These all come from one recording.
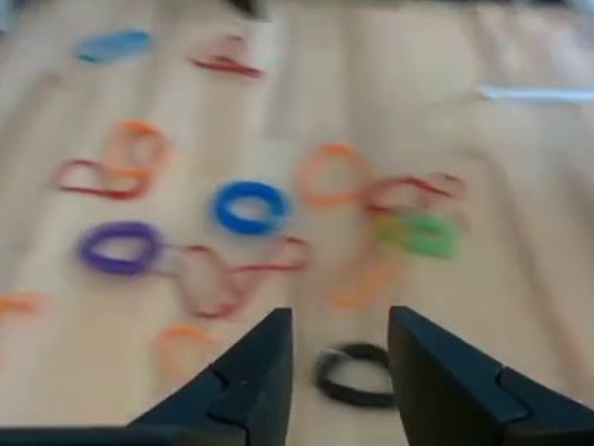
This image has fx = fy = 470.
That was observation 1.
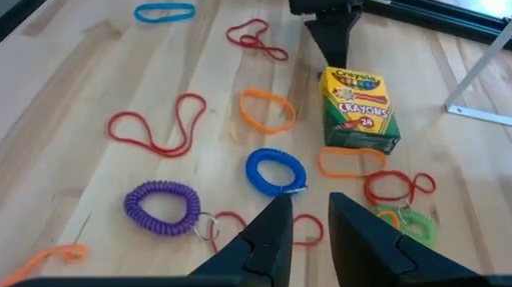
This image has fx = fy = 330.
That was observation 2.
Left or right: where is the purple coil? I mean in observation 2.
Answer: left
